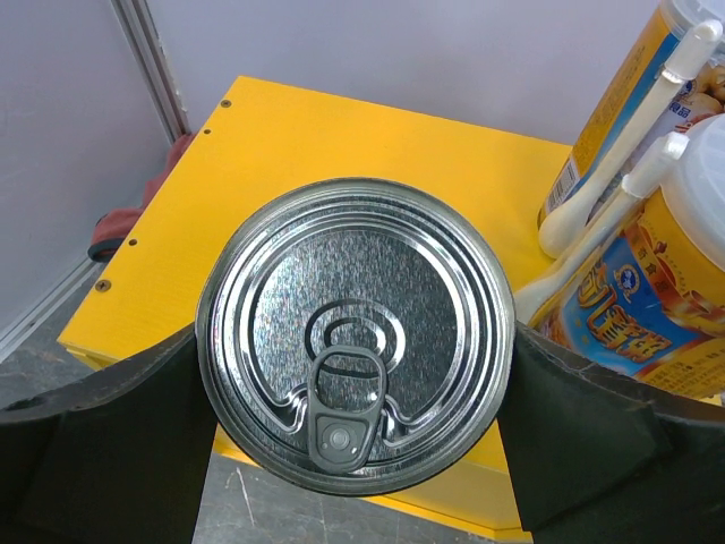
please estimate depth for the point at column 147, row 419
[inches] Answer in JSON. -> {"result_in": 3}
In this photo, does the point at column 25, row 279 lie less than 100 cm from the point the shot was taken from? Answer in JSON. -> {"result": true}
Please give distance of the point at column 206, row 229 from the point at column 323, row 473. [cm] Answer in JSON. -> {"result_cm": 20}
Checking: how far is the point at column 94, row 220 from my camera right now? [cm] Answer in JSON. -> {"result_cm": 71}
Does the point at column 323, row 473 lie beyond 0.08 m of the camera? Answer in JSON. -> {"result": true}
